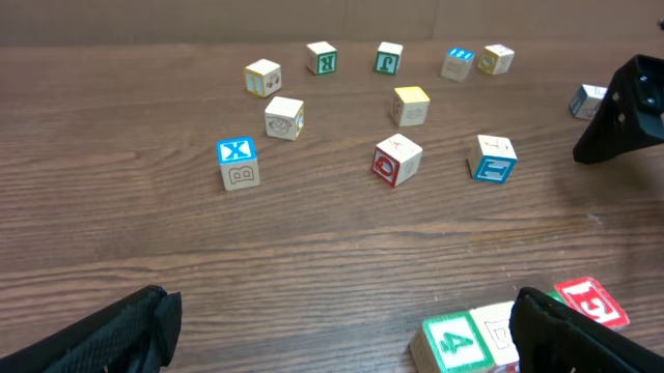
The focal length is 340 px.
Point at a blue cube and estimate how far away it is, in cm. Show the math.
Location: (238, 164)
Edges: (234, 138), (241, 187)
Span in pixels = sqrt((241 - 234)^2 + (187 - 138)^2) = 49 px
True span: about 4.1 cm
Depth = focal length * true span / span in pixels = 340 * 4.1 / 49 = 28.4 cm
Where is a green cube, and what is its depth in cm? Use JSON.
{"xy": [454, 340], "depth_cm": 17.2}
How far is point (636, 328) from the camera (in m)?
0.213
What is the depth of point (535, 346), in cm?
8.2
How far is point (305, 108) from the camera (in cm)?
38.4
